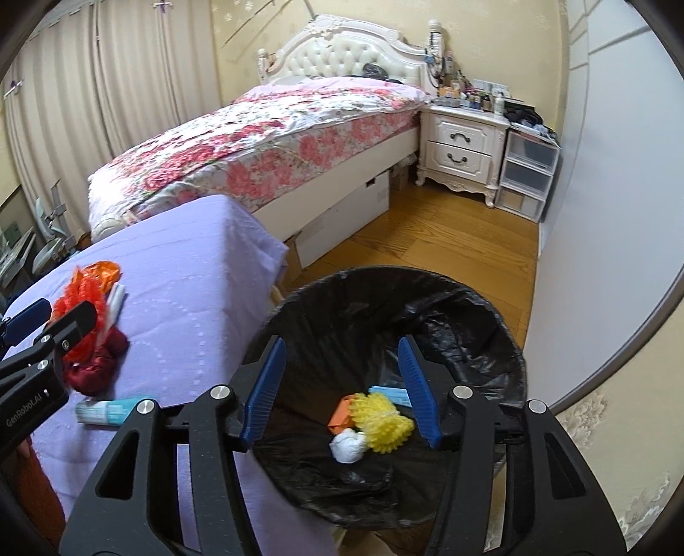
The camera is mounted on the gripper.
Operator: What's the distance to the white nightstand from the camera position? Round it.
Robot: 130cm.
Operator: Point to an orange paper, then give the depth in cm.
Robot: (340, 415), 29cm
Operator: is the camera less than 70cm away from the light blue packet near (389, 394)
Robot: Yep.
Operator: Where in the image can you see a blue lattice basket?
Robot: Blue lattice basket not visible.
Operator: Camera distance of the surface at (495, 224)? Round it.
Robot: 130cm.
